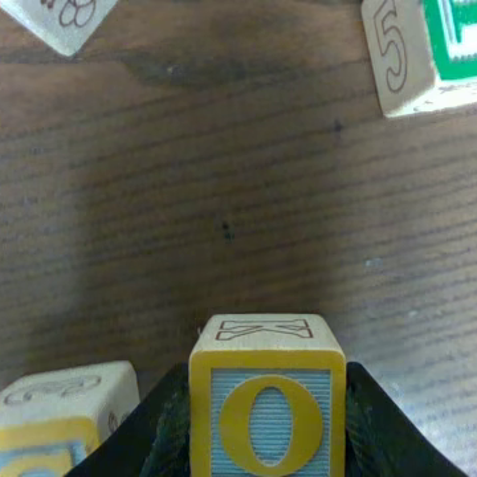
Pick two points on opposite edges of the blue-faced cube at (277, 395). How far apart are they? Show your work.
Physical span ≈ 2.9 cm
Endpoints: (191, 395), (345, 395)
Span in pixels = 345 - 191 = 154 px
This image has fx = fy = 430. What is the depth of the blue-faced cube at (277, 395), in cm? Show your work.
Distance from the camera = focal length * physical span / span in pixels = 430 * 2.9 / 154 = 8.1 cm
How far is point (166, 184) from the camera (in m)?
0.108
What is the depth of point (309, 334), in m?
0.092
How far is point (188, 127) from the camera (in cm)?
10.8
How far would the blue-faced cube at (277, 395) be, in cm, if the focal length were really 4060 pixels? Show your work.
Distance from the camera = focal length * physical span / span in pixels = 4060 * 2.9 / 154 = 76.5 cm
